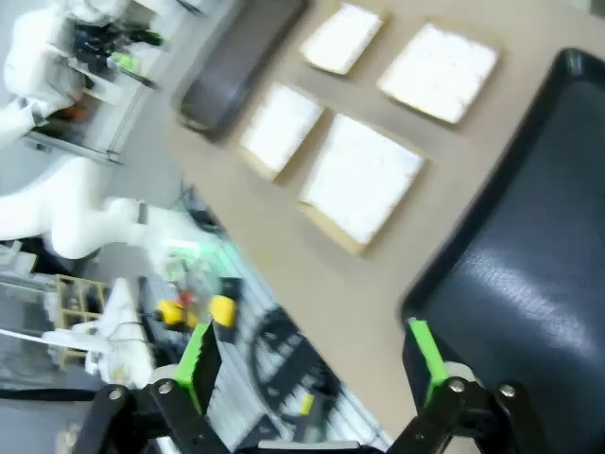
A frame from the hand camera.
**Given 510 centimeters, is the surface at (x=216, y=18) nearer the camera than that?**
Yes

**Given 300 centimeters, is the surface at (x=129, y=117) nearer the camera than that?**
No

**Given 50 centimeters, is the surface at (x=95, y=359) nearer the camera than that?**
No

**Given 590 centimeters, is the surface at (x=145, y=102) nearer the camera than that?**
Yes

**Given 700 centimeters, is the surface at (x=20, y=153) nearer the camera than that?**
Yes

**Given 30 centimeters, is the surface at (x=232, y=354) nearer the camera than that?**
No

